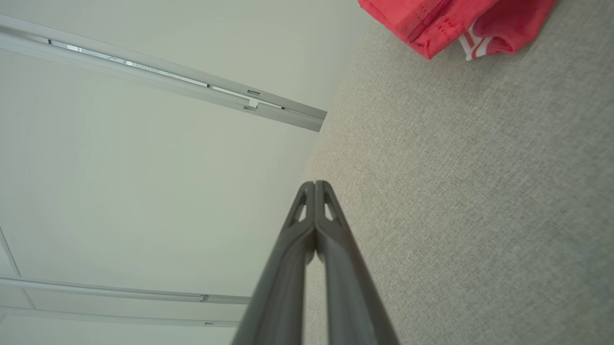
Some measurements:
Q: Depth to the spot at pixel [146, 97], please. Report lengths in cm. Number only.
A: 69.3
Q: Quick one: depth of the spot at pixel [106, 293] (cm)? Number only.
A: 106.0
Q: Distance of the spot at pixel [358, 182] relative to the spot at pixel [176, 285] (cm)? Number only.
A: 124.3
